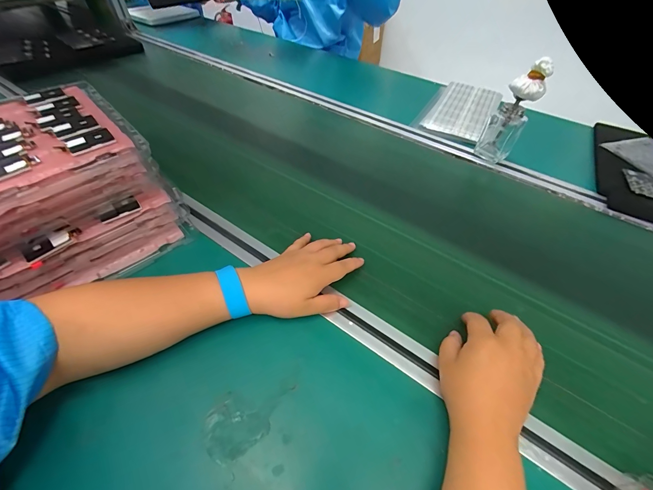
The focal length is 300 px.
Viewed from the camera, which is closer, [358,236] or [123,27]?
[358,236]

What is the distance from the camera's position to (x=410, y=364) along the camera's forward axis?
0.325m

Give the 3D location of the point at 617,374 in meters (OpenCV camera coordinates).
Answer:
(0.320, 0.142, 0.328)

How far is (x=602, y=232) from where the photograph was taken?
49.5cm

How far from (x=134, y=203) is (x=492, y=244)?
0.549m

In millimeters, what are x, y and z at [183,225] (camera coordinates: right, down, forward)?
(-207, -27, 433)

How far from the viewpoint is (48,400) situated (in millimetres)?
280

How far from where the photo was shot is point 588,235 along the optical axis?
0.495 metres

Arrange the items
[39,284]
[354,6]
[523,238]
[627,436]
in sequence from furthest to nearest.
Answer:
[354,6] → [523,238] → [39,284] → [627,436]

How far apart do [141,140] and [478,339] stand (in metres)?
0.441

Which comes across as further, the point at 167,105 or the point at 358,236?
the point at 167,105

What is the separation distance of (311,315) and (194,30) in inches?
53.16

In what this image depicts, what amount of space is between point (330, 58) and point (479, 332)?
1.246m

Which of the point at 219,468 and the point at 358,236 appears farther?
the point at 358,236

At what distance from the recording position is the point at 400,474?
0.264 m

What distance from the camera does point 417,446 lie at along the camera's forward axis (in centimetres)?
27.2

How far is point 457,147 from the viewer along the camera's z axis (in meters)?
0.632

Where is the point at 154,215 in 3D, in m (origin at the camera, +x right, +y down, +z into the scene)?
(-0.231, -0.040, 0.402)

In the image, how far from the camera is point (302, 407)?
11.56 inches

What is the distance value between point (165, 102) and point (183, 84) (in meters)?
0.286

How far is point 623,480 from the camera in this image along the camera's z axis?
256 mm

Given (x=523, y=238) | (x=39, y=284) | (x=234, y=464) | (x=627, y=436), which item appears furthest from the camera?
(x=523, y=238)

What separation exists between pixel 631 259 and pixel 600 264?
46 mm
